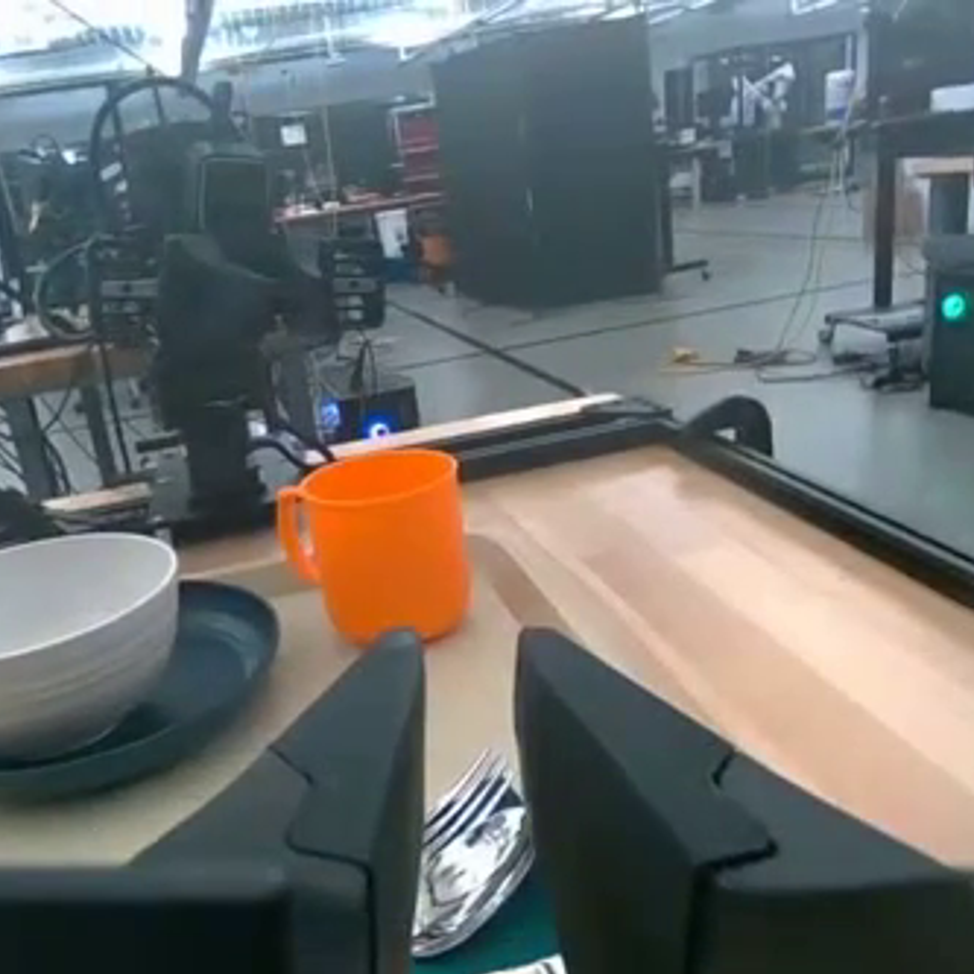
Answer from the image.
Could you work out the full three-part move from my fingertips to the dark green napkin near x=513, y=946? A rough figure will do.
29 mm to the right, then 178 mm down, then 138 mm forward
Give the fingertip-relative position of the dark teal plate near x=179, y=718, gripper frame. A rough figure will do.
113 mm to the left, then 192 mm down, then 294 mm forward
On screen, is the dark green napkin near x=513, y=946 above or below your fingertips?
below
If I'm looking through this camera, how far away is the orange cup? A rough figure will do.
approximately 492 mm
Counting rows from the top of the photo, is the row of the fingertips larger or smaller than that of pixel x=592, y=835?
smaller
